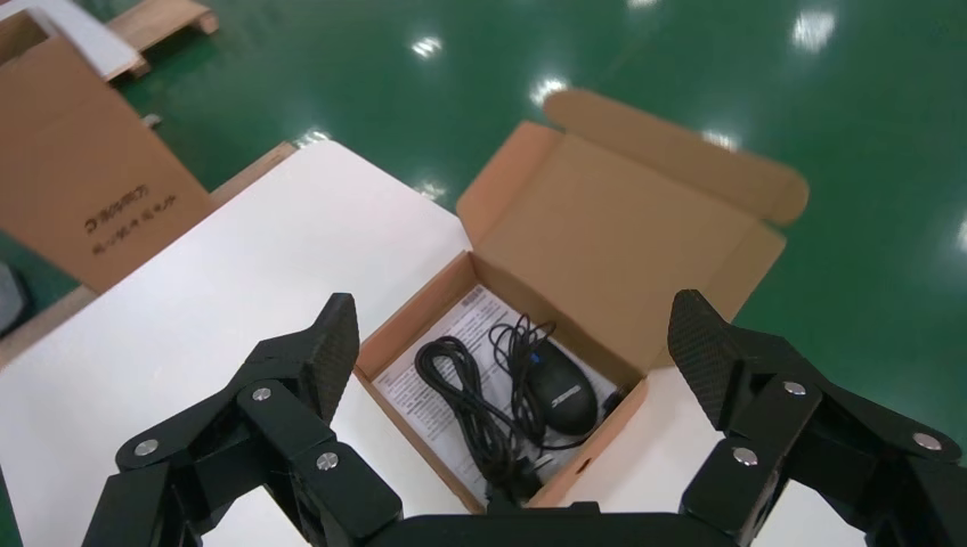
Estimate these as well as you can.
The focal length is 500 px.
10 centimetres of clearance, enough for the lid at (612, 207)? no
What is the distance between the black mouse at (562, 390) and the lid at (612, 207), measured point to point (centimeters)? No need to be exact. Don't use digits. nineteen centimetres
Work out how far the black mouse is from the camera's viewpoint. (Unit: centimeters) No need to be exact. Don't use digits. forty-six centimetres
